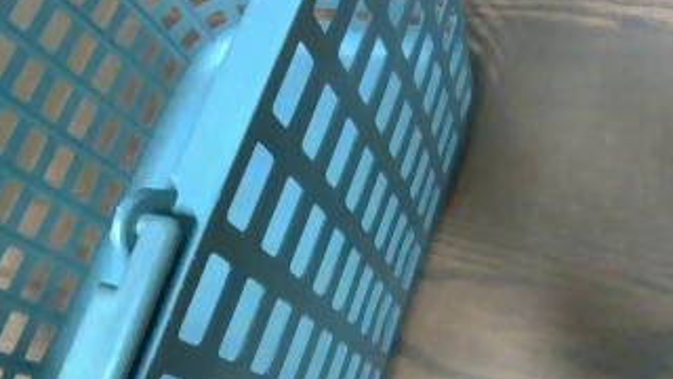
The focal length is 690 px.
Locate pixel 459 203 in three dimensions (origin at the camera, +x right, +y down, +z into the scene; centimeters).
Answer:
(8.0, 0.9, 44.3)

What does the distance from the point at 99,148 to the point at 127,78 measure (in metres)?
0.05

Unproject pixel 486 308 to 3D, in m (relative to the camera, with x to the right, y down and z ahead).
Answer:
(0.091, 0.072, 0.407)

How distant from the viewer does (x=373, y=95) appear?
10.58 inches

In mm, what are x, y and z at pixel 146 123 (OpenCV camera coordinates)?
(-139, -48, 505)

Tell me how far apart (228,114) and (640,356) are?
296 millimetres

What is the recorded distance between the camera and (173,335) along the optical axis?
0.509 ft

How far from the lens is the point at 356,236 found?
28.3cm

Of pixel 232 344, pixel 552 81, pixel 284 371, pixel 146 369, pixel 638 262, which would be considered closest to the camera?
pixel 146 369

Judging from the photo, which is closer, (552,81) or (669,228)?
(669,228)

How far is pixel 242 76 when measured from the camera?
0.550ft

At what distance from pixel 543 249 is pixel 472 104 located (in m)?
0.11

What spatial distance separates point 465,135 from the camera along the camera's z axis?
0.46 m

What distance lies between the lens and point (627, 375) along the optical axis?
1.187 ft

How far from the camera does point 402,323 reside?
422 millimetres

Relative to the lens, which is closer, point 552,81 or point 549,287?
point 549,287

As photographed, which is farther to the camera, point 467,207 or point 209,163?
point 467,207

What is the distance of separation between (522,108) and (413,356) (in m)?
0.18

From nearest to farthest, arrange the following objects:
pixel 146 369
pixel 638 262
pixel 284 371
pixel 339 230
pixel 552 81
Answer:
pixel 146 369 → pixel 284 371 → pixel 339 230 → pixel 638 262 → pixel 552 81

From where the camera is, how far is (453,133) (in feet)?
1.35

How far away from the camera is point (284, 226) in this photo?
0.21 metres

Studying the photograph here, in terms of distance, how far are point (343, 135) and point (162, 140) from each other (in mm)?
292

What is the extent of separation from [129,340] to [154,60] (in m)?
0.40
